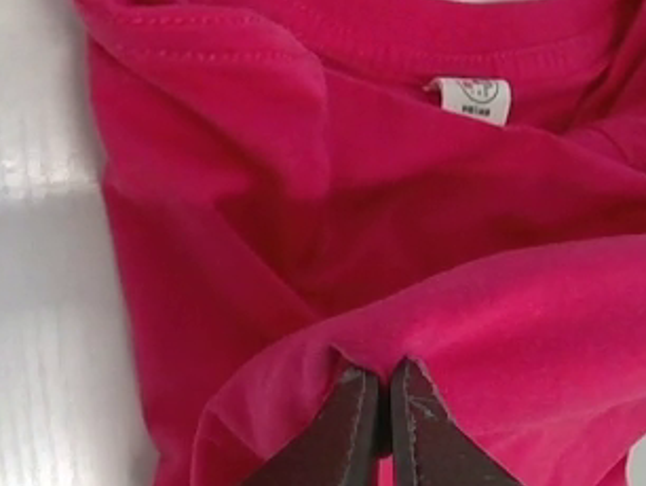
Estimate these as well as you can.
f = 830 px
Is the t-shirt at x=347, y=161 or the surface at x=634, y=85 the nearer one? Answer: The nearer one is the t-shirt at x=347, y=161.
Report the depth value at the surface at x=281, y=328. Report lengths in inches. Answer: It's roughly 8.8 in from the lens.
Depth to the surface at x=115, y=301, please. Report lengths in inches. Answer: 8.5 in.
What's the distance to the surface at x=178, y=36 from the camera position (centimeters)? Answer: About 19.9 cm from the camera.
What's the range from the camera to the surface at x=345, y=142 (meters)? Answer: Roughly 0.239 m.
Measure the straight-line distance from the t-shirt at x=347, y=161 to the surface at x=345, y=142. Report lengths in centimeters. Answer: The distance is about 0.5 cm.
